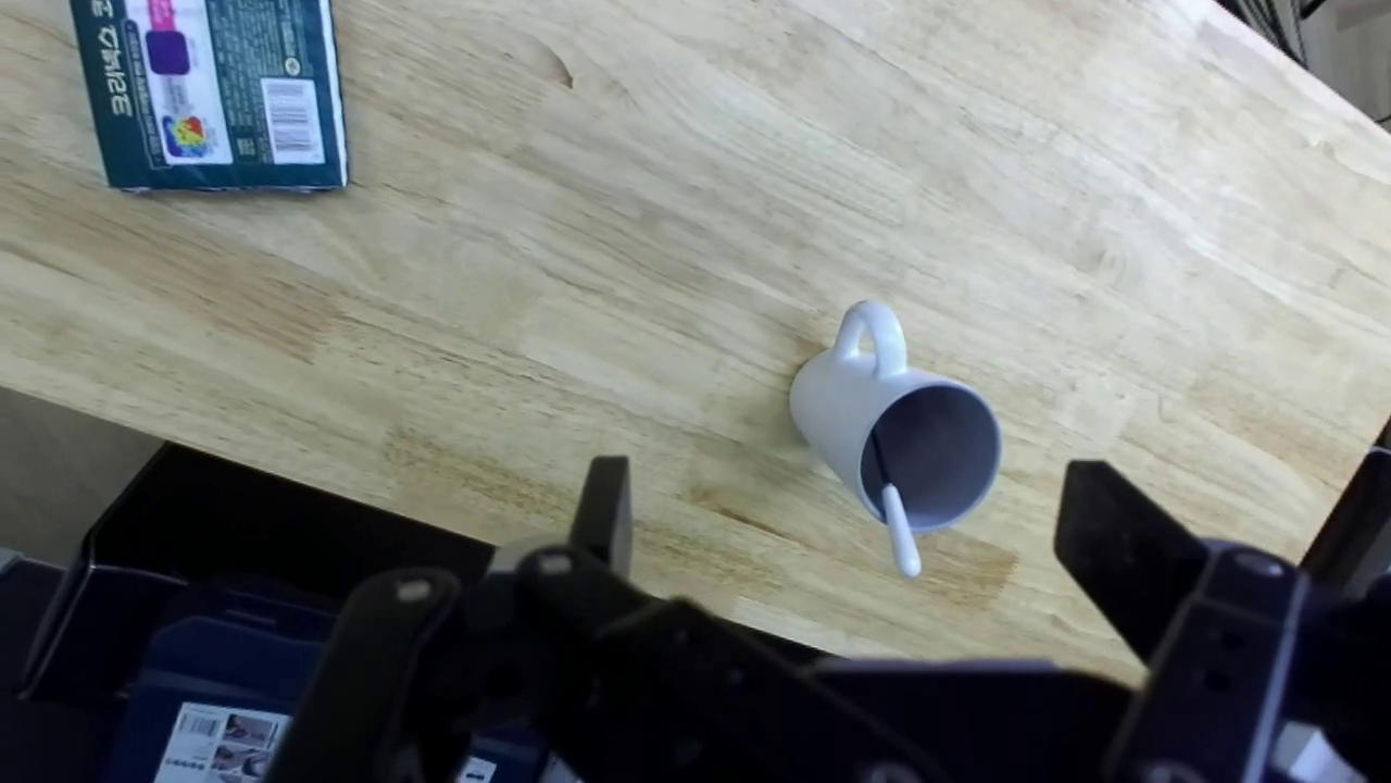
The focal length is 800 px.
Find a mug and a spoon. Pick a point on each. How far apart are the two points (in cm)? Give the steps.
Mug: at (839, 407), depth ≈ 44.5 cm
Spoon: at (901, 534), depth ≈ 40.0 cm
Gap across the image ≈ 6.7 cm
Depth gap = 44.5 - 40.0 = 4.5 cm
Distance = √(gap across the image² + depth gap²) = √(6.7² + 4.5²) = 8.1 cm
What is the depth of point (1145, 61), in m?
0.53
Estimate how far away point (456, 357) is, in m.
0.47
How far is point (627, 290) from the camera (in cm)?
48.7
